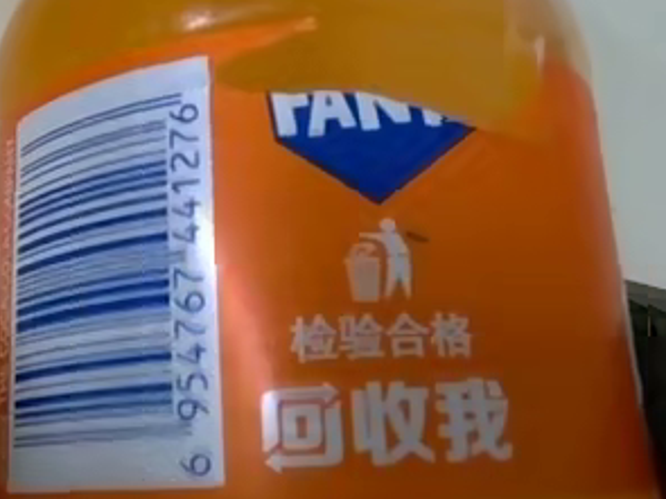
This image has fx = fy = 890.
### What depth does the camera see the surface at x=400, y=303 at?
6.8 cm.

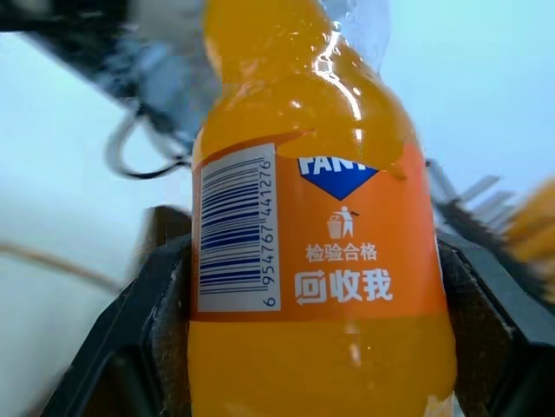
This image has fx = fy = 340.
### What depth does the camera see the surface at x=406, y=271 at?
6.3 cm.

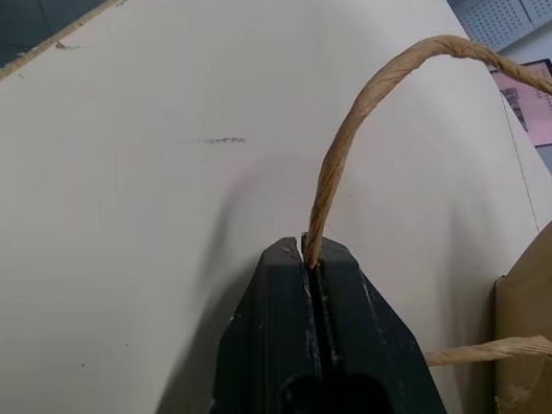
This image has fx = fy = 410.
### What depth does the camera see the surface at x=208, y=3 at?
13.1 cm.

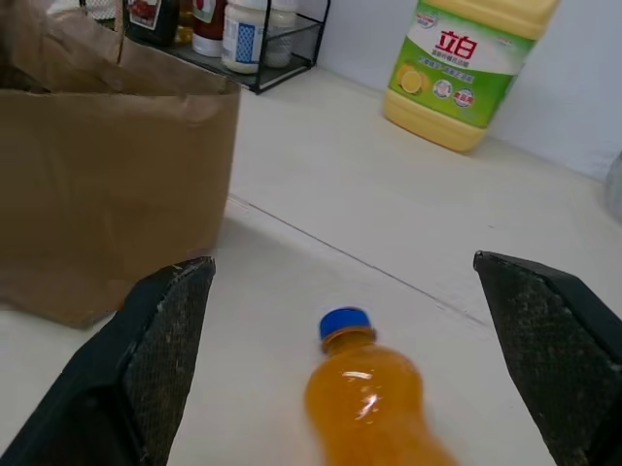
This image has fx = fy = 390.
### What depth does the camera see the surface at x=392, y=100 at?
52.9 cm.

